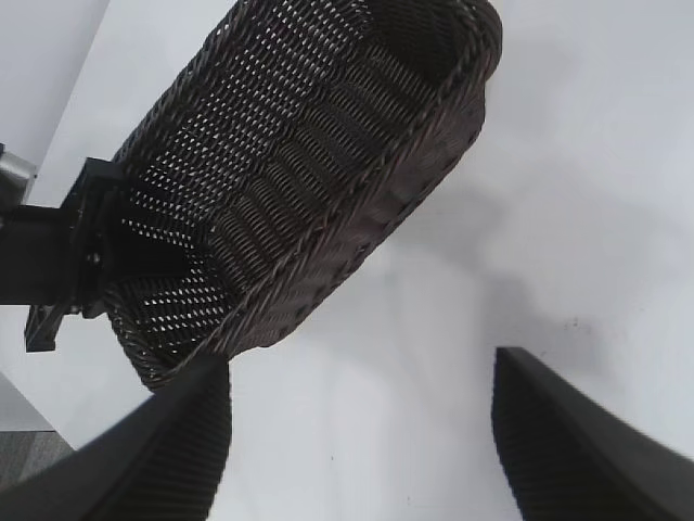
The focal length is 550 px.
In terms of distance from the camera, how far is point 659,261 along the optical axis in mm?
287

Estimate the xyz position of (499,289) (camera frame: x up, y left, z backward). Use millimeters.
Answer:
(-24, -86, -324)

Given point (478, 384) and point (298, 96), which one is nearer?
point (478, 384)

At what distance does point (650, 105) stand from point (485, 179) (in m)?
0.097

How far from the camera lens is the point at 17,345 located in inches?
22.94

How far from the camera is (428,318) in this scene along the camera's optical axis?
344 mm

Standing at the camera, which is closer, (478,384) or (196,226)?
(478,384)

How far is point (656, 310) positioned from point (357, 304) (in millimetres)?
175

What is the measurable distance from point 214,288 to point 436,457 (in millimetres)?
207

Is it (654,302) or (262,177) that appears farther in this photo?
(262,177)

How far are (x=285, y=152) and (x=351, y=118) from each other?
0.061 meters

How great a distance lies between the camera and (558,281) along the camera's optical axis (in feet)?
1.017

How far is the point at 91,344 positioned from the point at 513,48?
1.421ft

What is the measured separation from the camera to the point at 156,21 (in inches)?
24.08

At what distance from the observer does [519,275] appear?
32.0 cm

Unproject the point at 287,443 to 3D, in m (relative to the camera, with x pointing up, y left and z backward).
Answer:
(-0.129, 0.041, -0.368)

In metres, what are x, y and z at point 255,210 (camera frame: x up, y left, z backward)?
(0.030, 0.075, -0.435)

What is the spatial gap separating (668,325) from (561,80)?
0.521 ft

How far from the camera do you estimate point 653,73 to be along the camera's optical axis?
31.8cm

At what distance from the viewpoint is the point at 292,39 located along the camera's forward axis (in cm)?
40.4

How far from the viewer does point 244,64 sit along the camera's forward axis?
0.400 m
